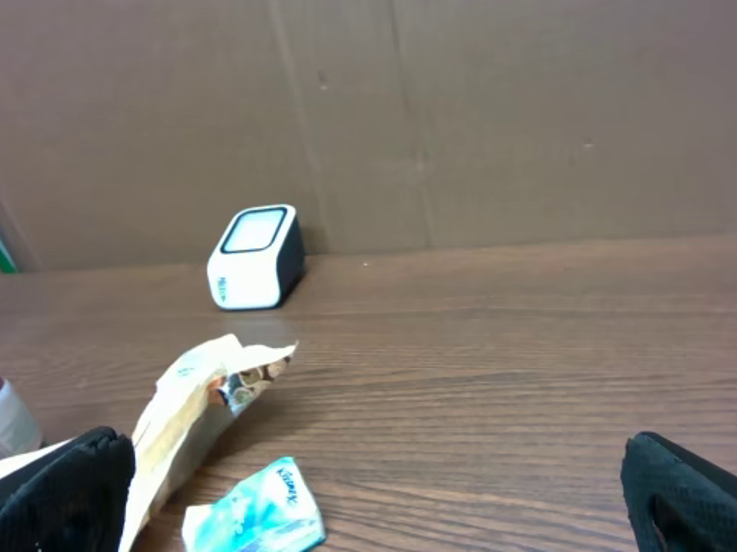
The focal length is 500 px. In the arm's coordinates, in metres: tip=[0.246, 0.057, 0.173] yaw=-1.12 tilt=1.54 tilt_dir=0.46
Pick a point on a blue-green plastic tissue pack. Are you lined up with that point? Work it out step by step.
Blue-green plastic tissue pack: pixel (263, 520)
Going straight down, the gripper lands: below the image
Gap right in the image ≈ -0.101 m
Gap up in the image ≈ 0.121 m
Image right, in the arm's axes = (cos(yaw), sin(yaw)) = (cos(-1.12), sin(-1.12)) = (0.436, -0.900)
Image up, in the arm's axes = (-sin(yaw), cos(yaw)) = (0.900, 0.436)
Move = gap right * image right + gap up * image up = -0.101 * (0.436, -0.900) + 0.121 * (0.900, 0.436) = (0.065, 0.144) m
Target = tip + move = (0.246, 0.057) + (0.065, 0.144) = (0.311, 0.201) m
Distance to move = sqrt(0.065^2 + 0.144^2) = 0.158 m
Lined up (within 0.02 m)? 0.158 >= 0.02, so no
